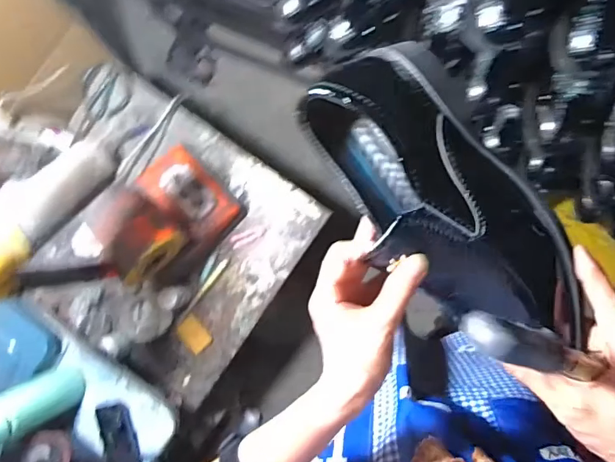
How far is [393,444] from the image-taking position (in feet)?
1.414

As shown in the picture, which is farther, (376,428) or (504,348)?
(376,428)

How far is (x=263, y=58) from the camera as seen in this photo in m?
1.319

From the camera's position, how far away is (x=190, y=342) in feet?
3.107

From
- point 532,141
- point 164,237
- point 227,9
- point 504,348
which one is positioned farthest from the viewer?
point 227,9

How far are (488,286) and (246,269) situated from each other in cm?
65.9

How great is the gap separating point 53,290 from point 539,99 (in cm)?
87.9

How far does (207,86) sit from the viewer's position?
131.5 centimetres

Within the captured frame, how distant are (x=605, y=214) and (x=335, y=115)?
2.313 feet

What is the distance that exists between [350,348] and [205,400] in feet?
2.468

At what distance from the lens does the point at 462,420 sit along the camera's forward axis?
0.472m

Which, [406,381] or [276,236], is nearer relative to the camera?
[406,381]

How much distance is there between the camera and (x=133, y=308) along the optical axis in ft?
3.119

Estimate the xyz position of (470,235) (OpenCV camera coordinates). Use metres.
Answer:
(0.106, 0.003, 0.304)

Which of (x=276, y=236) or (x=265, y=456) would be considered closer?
(x=265, y=456)

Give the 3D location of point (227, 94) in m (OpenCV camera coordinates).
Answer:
(-0.230, -0.391, 1.342)

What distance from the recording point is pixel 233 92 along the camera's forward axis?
1.344 m

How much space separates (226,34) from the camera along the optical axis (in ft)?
4.127

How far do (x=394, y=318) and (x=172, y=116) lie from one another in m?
0.762

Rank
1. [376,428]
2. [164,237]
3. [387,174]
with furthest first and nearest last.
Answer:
[164,237] > [376,428] > [387,174]

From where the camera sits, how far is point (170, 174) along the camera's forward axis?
0.867 meters

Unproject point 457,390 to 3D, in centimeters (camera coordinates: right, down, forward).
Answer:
(19.0, 20.2, 58.4)

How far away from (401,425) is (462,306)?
17.1 centimetres
